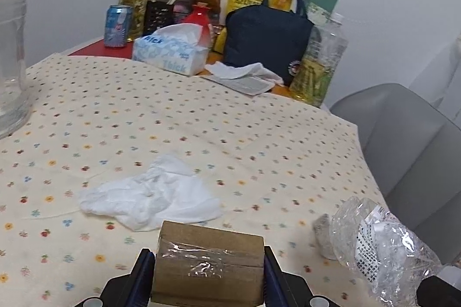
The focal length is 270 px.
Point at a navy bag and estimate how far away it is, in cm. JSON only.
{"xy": [263, 34], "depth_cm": 55.1}
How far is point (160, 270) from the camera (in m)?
0.10
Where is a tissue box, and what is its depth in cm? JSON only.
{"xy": [164, 52], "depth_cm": 47.4}
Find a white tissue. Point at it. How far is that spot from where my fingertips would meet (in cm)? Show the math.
Where the fingertips would meet: pixel (203, 256), depth ≈ 13.1 cm
White tissue: pixel (167, 192), depth ≈ 22.8 cm
Forward = object depth - fingertip depth = 22.8 - 13.1 = 9.7 cm
Right of the fingertips ≈ -3.2 cm
Down from the fingertips ≈ -3.0 cm
Distance = √(forward² + right² + down²) = √(9.7² + (-3.2)² + (-3.0)²) = 10.6 cm
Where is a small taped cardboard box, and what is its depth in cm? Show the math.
Location: (205, 268)
Edge pixels: (155, 261), (263, 276)
Size in pixels = √((263 - 155)² + (276 - 261)²) = 109 px
Real size ≈ 4.4 cm
Distance = focal length · real size / size in pixels = 270 · 4.4 / 109 = 10.9 cm
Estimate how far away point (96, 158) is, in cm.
26.7
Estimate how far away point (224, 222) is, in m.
0.24
